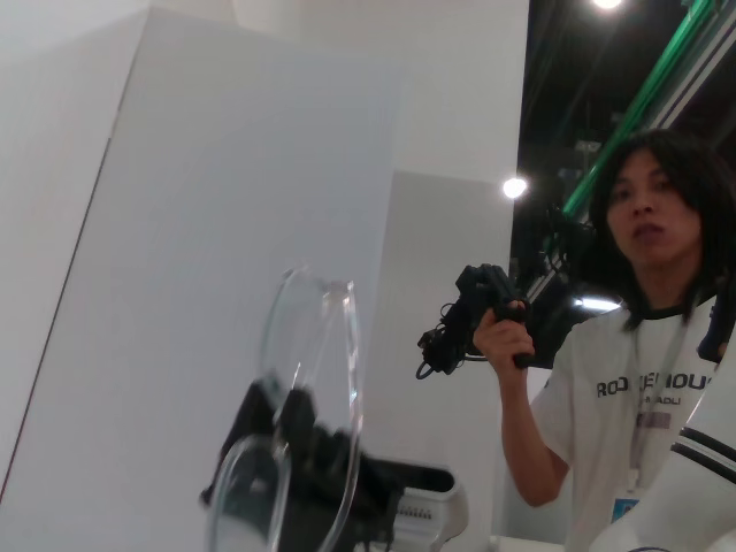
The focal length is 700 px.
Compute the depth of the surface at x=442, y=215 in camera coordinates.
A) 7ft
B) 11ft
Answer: A
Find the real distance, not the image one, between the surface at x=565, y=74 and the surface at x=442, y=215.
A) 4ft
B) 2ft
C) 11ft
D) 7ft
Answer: C
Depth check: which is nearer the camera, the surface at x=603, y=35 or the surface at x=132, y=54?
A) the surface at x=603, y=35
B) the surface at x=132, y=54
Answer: B
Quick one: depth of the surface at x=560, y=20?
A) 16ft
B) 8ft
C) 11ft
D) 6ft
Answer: A
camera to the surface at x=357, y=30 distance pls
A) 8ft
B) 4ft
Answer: A
